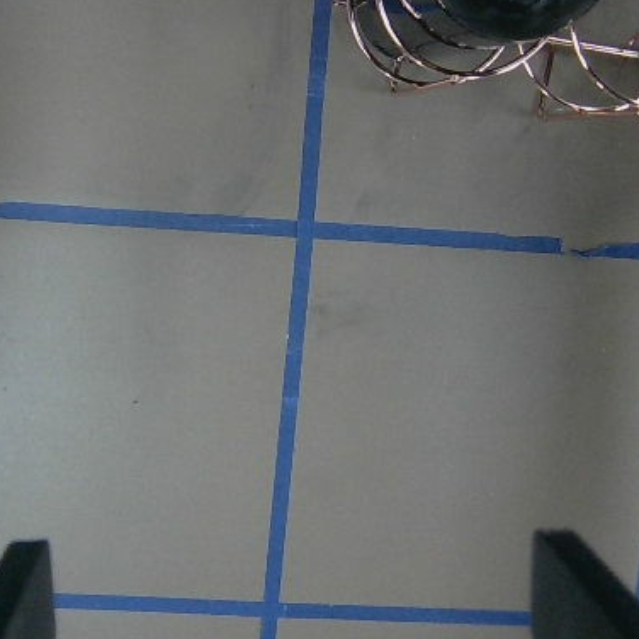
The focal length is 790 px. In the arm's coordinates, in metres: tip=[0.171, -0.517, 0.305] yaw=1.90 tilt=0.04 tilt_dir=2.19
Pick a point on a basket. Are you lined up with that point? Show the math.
Basket: pixel (609, 73)
Going straight down, the gripper lands at: (231, 318)
Offset right in the picture ≈ 0.219 m
Offset up in the picture ≈ 0.138 m
Picture right, in the arm's axes = (cos(yaw), sin(yaw)) = (cos(1.90), sin(1.90)) = (-0.323, 0.946)
Picture up, in the arm's axes = (-sin(yaw), cos(yaw)) = (-0.946, -0.323)
Move = offset right · picture right + offset up · picture up = 0.219 · (-0.323, 0.946) + 0.138 · (-0.946, -0.323) = (-0.201, 0.163) m
Goal = tip + move = (0.171, -0.517) + (-0.201, 0.163) = (-0.030, -0.354) m
Length of the move = √((-0.201)² + 0.163²) = 0.259 m
Lined up (within 0.02 m)? 0.259 ≥ 0.02, so no
